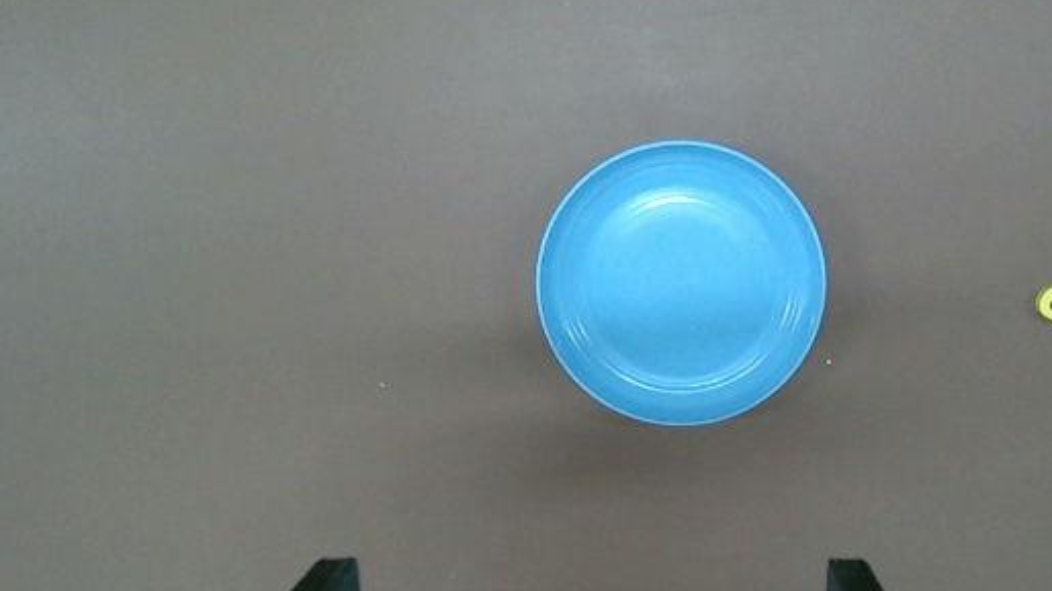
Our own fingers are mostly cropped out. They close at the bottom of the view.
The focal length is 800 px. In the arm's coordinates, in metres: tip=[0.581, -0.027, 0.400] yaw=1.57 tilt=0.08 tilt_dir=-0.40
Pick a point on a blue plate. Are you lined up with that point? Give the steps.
Blue plate: pixel (682, 258)
Spot straight below the gripper: (648, 271)
Gap right in the picture ≈ 0.024 m
Gap up in the picture ≈ 0.009 m
Picture right, in the arm's axes = (cos(yaw), sin(yaw)) = (cos(1.57), sin(1.57)) = (0.001, 1.000)
Picture up, in the arm's axes = (-sin(yaw), cos(yaw)) = (-1.000, 0.001)
Move = gap right × picture right + gap up × picture up = 0.024 × (0.001, 1.000) + 0.009 × (-1.000, 0.001) = (-0.009, 0.024) m
Goal = tip + move = (0.581, -0.027) + (-0.009, 0.024) = (0.572, -0.003) m
Distance to move = √((-0.009)² + 0.024²) = 0.026 m
Lined up (within 0.02 m)? 0.026 ≥ 0.02, so no
